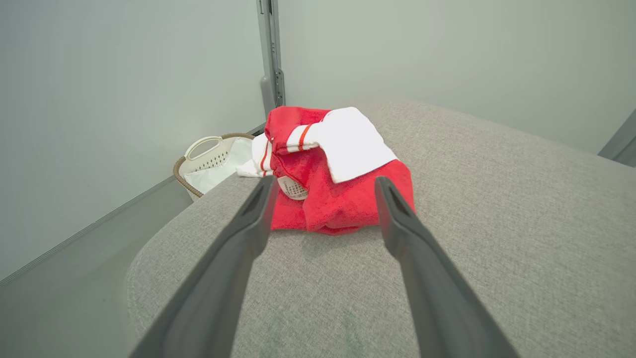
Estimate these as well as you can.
How much is the distance from the garment at (338, 169) to the basket at (208, 158)? ~60.4 cm.
Estimate the distance between the camera and the basket at (208, 158). ~68.7 cm.
what is distance of the garment at (338, 169) to the camera ~18.1 cm.
How far off is the surface at (148, 52) from whoever took this picture? ~50.6 cm.
Let me check the distance from the surface at (99, 38) to the surface at (133, 133). ~19.7 cm.
Checking: how far is the surface at (555, 196) from the surface at (148, 52)? ~72.3 cm.
At what distance from the camera does the surface at (555, 196) appear? ~24.3 cm.
is the surface at (449, 67) closer than 100 cm to the camera Yep.
